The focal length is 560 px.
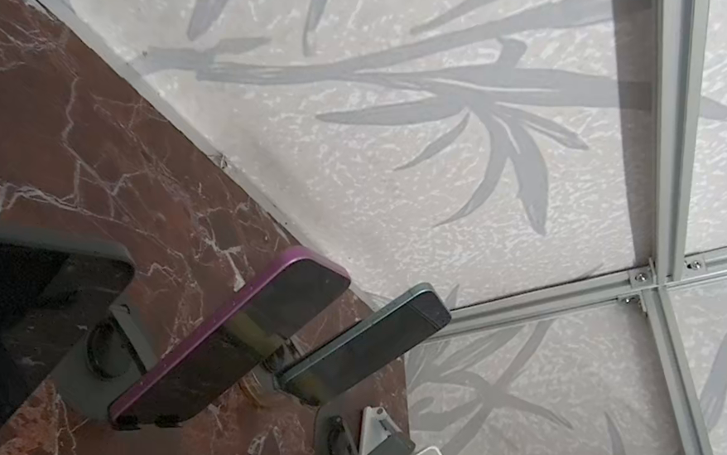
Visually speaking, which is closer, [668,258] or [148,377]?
[148,377]

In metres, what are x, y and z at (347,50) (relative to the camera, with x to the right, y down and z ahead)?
(-0.017, -0.134, 0.499)

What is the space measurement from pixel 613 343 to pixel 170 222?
65.9cm

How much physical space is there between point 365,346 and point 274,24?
0.25 meters

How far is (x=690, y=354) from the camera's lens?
2.547ft

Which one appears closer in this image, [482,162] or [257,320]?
[257,320]

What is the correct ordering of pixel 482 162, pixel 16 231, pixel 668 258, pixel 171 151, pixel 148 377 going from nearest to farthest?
pixel 16 231, pixel 148 377, pixel 171 151, pixel 482 162, pixel 668 258

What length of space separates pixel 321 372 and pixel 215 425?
9.6 cm

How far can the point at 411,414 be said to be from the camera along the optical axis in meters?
0.89

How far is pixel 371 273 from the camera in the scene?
31.93 inches

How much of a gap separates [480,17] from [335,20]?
0.12m

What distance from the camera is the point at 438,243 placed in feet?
2.49

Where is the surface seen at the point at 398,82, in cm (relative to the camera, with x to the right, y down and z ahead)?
(2.8, -11.7, 53.4)

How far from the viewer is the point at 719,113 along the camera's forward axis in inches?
23.60

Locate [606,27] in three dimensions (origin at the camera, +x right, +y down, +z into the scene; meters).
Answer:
(0.195, -0.146, 0.508)

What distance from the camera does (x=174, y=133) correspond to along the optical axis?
480 millimetres

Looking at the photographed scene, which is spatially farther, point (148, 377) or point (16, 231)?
point (148, 377)

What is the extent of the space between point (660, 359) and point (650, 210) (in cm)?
20.4

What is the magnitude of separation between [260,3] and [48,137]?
0.19m

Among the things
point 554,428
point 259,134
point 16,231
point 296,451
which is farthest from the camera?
point 554,428

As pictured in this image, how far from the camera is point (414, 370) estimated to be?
0.93 metres

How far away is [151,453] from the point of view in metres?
0.35

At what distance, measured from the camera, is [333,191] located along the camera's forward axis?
2.132 ft
